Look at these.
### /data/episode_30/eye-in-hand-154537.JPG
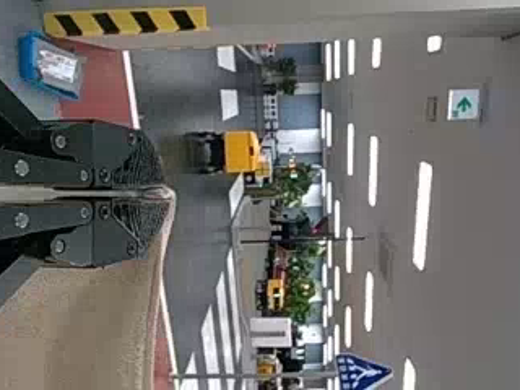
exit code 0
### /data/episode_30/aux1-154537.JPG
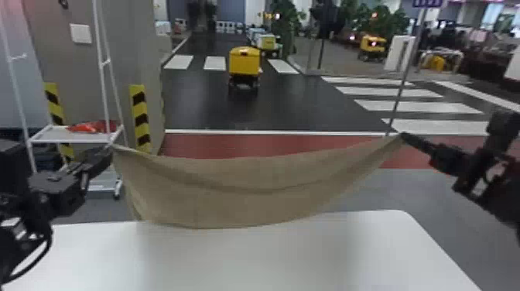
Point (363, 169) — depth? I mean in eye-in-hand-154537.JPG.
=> 7.1 meters.
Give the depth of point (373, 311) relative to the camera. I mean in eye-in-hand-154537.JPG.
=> 6.7 meters.
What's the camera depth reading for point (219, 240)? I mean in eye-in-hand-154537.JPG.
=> 5.7 meters.
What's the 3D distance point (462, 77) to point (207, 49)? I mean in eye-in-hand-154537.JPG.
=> 3.7 meters.
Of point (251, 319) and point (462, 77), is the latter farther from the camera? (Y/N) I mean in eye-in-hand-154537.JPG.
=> N.
